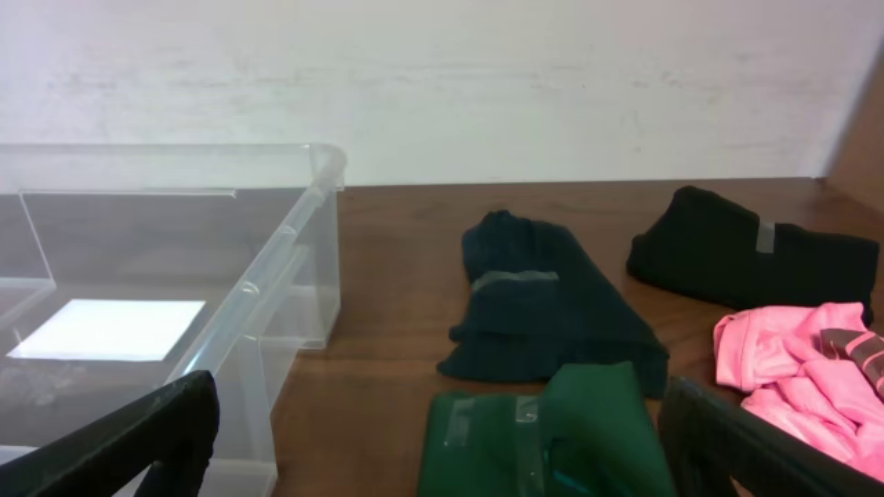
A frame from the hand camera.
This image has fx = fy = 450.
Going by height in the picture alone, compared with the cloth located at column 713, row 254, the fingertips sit lower.
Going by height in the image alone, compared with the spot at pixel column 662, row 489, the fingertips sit higher.
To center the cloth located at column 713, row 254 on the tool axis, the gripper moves 0.238 metres right and 0.096 metres down.
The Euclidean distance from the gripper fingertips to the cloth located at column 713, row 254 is 0.379 metres.
